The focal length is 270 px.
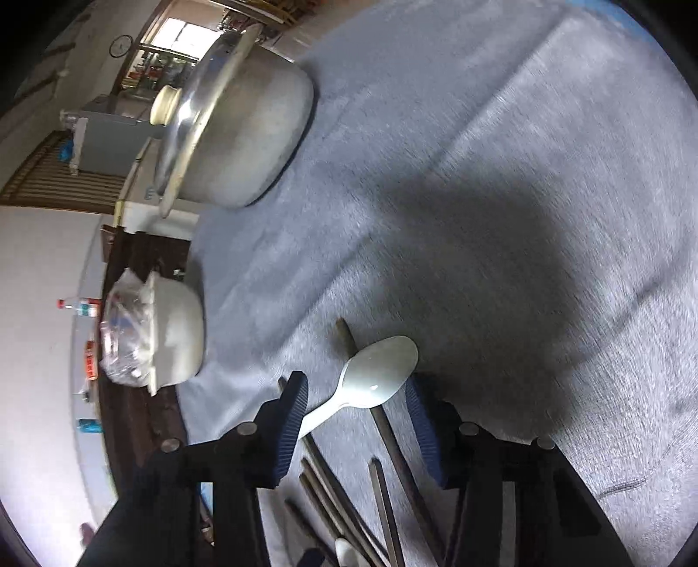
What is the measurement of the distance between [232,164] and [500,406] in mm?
234

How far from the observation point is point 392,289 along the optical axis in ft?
0.439

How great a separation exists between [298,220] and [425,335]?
13.0cm

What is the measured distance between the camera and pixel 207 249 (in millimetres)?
352

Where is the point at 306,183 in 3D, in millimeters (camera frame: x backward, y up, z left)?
(-190, 96, 36)

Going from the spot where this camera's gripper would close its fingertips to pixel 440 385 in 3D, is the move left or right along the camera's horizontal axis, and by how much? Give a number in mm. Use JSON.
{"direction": "right", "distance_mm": 38}

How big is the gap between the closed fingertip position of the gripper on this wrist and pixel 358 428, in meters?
0.036

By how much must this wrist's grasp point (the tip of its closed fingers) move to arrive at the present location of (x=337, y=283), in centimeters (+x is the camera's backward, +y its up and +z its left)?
(-3.1, 5.1, 1.1)

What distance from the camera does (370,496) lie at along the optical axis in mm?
134

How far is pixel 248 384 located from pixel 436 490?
18.9cm

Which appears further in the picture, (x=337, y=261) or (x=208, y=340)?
(x=208, y=340)

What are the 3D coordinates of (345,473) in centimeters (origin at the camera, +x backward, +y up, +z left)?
(-14.8, -10.6, 0.5)

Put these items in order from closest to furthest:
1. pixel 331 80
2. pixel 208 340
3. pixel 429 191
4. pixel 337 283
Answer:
pixel 429 191, pixel 337 283, pixel 331 80, pixel 208 340

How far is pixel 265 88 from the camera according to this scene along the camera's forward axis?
15.0 centimetres

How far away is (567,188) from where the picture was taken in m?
0.076

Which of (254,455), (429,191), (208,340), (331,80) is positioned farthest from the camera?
(208,340)

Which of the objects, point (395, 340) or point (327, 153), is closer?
point (395, 340)

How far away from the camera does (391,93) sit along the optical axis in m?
0.140

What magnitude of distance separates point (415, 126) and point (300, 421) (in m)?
0.166

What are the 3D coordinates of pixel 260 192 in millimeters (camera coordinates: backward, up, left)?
(-218, 105, 85)

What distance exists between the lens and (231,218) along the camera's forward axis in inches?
11.54

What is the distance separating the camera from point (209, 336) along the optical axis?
12.46 inches

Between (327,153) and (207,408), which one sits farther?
(207,408)

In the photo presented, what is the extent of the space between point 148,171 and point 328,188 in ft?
6.180

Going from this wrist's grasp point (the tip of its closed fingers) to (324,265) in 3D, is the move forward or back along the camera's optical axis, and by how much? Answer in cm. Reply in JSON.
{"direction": "forward", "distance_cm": 4.1}

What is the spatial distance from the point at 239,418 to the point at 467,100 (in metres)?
0.329

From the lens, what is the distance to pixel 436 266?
0.118 m
